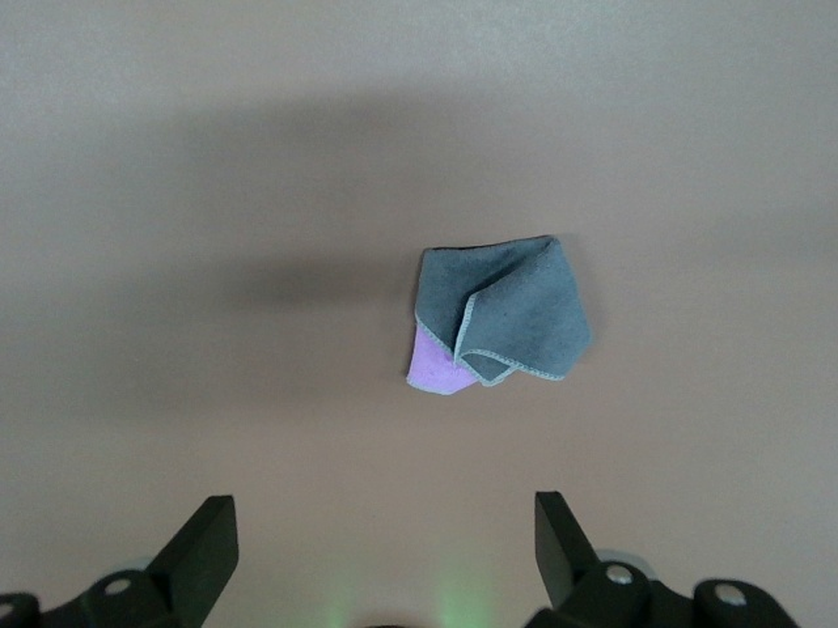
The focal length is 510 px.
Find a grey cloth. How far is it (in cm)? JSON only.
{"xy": [499, 306], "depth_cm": 39.2}
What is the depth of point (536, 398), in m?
0.466
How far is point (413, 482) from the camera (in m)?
0.514
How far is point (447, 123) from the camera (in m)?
0.360
